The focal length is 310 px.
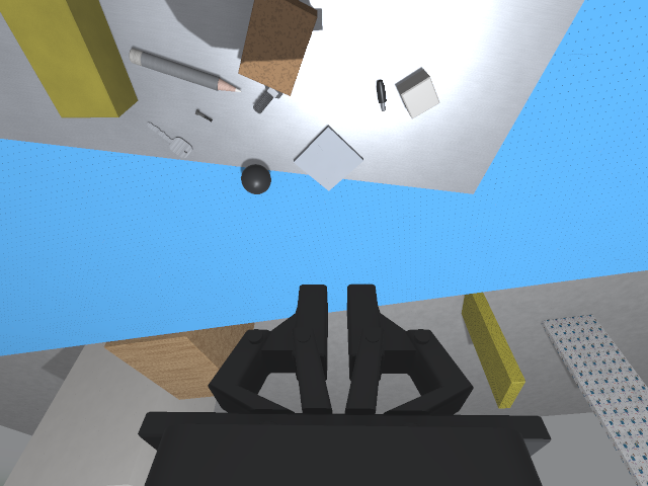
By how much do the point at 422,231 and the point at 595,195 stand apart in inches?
10.12

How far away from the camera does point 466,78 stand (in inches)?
13.90

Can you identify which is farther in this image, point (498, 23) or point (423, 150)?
point (423, 150)

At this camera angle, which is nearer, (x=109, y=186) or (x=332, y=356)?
(x=109, y=186)

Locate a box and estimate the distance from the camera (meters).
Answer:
(276,43), 0.289 meters

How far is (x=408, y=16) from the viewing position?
0.312 metres

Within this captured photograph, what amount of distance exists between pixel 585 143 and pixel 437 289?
33.0cm

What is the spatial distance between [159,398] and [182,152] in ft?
5.413

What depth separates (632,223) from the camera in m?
0.509

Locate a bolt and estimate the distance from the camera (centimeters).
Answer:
(266, 99), 35.1 centimeters

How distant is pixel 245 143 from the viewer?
403 mm

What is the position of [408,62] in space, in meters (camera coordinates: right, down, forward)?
(0.093, -0.198, 0.341)

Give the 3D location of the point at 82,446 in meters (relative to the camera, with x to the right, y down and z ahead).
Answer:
(-1.166, 0.980, 1.498)

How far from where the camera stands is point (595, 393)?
1877 millimetres

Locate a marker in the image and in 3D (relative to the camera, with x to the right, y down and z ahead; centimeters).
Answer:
(179, 71), at (-15.4, -18.3, 33.1)

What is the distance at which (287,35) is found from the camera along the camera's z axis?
0.937 ft

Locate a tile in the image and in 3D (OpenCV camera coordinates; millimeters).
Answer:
(328,158), at (6, -112, 411)

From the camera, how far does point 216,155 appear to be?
41.4 cm

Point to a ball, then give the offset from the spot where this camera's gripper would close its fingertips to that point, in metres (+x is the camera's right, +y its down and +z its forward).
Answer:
(255,179), offset (-0.093, -0.103, 0.278)

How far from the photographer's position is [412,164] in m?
0.428

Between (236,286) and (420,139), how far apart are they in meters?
0.420

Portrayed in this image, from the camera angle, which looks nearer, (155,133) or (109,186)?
(155,133)

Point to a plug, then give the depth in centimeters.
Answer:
[381,94], 35.4 centimeters
